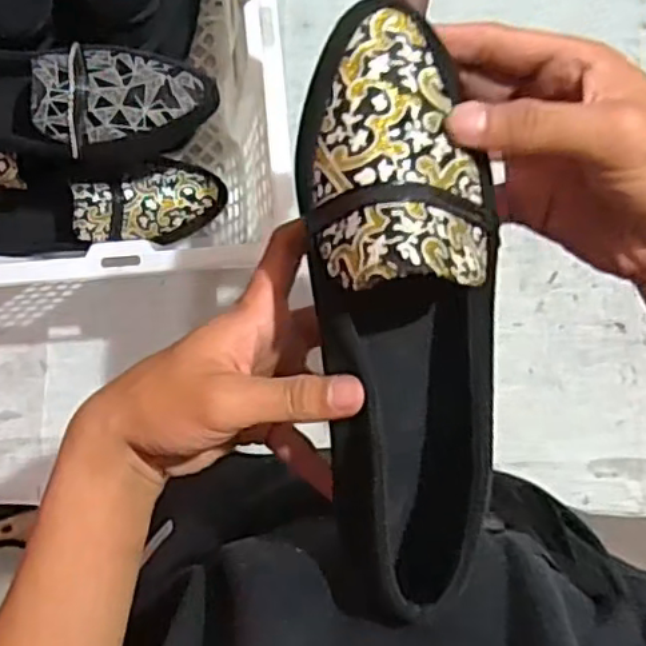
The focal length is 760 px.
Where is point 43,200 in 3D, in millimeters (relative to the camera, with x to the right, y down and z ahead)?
(-240, -105, 621)

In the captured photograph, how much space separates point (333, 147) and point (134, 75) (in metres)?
0.252

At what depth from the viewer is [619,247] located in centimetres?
35.7

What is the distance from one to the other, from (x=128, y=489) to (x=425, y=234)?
0.607ft

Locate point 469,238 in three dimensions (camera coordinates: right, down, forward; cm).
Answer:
(5.6, -3.4, 31.8)

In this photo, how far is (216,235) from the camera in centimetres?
64.4

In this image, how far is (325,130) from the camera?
1.052 feet

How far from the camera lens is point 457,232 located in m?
0.313

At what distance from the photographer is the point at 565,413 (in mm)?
660

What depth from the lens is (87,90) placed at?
0.488m

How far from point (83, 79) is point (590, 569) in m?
0.448

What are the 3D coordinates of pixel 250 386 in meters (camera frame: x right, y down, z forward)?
(-0.032, 0.027, 0.327)

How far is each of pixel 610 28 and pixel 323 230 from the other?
0.489 meters

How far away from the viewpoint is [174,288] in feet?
2.105

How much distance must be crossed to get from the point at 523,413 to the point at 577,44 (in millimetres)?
375

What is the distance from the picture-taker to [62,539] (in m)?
0.346

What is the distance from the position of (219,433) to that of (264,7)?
11.98 inches

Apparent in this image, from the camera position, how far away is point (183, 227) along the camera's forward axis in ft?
1.993
